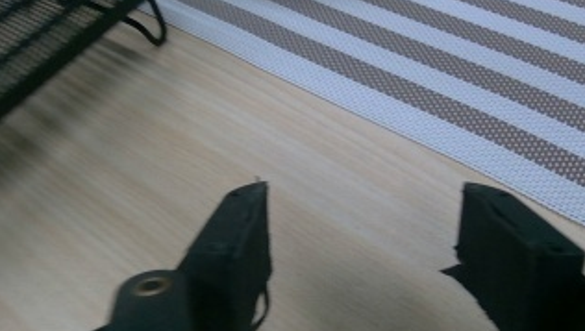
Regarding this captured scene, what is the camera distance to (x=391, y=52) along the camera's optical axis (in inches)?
6.80

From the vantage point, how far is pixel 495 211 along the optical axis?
7.9cm

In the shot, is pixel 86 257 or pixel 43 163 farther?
pixel 43 163

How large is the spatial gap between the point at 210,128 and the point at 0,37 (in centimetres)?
12.2

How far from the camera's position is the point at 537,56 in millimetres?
162

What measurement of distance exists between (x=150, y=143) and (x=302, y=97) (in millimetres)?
63

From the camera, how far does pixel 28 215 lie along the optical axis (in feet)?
0.502

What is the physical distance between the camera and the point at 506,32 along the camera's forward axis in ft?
0.561

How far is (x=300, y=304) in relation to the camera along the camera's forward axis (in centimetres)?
12.2

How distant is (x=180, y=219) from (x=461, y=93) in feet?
0.385

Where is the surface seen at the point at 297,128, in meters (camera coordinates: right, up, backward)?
(0.002, 0.014, -0.158)

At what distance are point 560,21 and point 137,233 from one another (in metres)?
0.195

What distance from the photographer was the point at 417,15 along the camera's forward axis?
183mm

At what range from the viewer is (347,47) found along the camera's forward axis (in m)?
0.178

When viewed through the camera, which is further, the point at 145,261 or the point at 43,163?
the point at 43,163

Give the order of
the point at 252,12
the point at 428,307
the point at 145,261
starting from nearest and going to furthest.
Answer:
1. the point at 428,307
2. the point at 145,261
3. the point at 252,12

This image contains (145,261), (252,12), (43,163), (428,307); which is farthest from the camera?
(252,12)

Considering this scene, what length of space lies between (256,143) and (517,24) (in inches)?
5.00

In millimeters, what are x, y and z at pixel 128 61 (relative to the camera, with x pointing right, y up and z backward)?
(-73, 46, -190)

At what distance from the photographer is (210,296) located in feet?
0.228

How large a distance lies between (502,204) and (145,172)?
125 millimetres

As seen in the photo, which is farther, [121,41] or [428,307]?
[121,41]

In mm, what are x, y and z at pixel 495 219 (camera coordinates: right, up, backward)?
(41, -11, -77)
